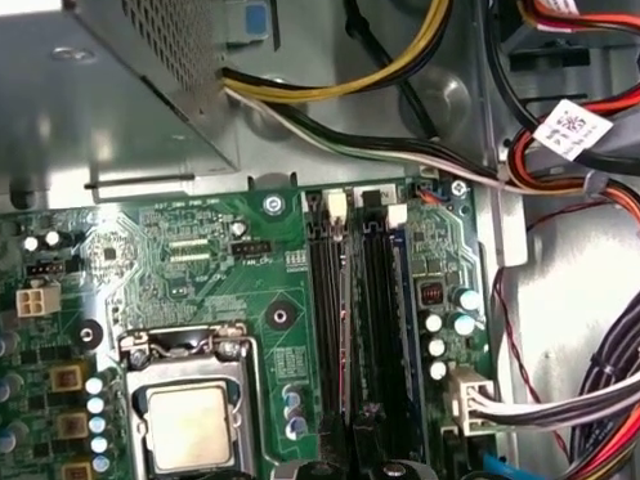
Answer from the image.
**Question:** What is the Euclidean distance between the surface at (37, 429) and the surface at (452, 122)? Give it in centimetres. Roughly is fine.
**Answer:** 21

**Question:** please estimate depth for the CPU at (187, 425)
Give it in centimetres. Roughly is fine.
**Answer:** 19

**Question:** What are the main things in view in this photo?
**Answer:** A green circuit board with a processor and memory slots, bundles of colored cables, and a metal computer case are in view.

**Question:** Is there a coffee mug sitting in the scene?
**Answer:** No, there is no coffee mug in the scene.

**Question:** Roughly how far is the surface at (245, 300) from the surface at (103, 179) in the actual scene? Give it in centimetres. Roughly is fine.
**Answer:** 7

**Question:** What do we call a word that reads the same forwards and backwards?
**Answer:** A word that reads the same in both directions is called a palindrome.

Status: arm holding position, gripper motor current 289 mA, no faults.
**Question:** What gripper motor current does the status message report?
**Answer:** 289 mA

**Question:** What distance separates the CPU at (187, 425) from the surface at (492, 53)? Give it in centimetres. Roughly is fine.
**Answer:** 16

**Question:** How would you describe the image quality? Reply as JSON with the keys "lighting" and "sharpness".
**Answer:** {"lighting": "bright, with glare on shiny metal", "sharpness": "slightly soft"}

